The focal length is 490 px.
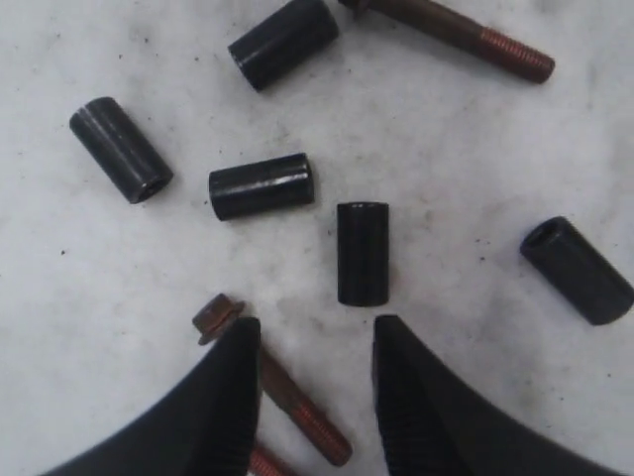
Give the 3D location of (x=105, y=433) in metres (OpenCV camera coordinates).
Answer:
(-0.080, 0.082, 0.183)

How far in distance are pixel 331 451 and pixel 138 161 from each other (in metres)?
0.120

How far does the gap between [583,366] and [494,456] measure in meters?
0.131

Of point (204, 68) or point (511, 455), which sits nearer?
point (511, 455)

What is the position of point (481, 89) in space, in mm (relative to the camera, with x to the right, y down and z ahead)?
(56, -43, 167)

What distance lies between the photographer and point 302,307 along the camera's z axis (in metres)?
0.176

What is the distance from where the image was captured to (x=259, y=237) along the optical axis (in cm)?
17.5

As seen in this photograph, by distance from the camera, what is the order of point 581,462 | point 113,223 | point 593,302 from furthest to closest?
point 113,223 → point 593,302 → point 581,462

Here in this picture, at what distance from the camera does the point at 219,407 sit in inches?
3.02

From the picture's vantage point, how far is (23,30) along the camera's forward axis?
6.89 inches

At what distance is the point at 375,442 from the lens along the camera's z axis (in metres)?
0.177

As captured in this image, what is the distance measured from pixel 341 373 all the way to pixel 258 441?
4.0 centimetres

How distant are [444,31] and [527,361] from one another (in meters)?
0.117

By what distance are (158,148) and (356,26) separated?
0.269 feet

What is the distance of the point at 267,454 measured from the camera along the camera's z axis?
0.175 meters

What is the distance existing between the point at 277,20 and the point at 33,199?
110 millimetres

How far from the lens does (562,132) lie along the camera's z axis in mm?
166

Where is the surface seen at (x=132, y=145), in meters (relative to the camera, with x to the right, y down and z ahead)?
(-0.062, -0.023, 0.162)

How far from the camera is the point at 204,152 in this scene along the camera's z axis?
0.174 m

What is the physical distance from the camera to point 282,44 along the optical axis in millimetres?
156

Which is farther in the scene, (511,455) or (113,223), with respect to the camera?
(113,223)

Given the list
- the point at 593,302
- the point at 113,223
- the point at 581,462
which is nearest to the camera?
the point at 581,462

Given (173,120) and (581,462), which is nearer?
(581,462)
